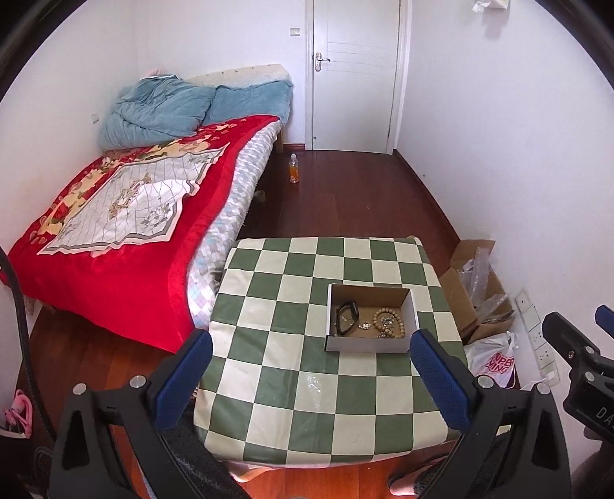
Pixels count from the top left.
I want to know how far pixel column 206, row 128 is from the camera. Tell me briefly. Seen from the camera, pixel column 206, row 128 lies at a depth of 5.4 ft.
I want to know how far pixel column 318, row 207 is from the camera. Tell me briefly. Seen from the camera, pixel column 318, row 207 lies at a depth of 5.3 ft.
I want to know how far pixel column 366, row 153 is from the camera. Tell me briefly. Seen from the camera, pixel column 366, row 153 lies at a depth of 7.9 ft.
I want to know how far pixel column 159, row 305 is from the camera. Tell me briefly. Seen from the camera, pixel column 159, row 305 lies at a depth of 1.8 ft.
I want to know how far pixel column 262, row 80 is from the camera. Tell me briefly. Seen from the camera, pixel column 262, row 80 lies at a depth of 5.8 ft.
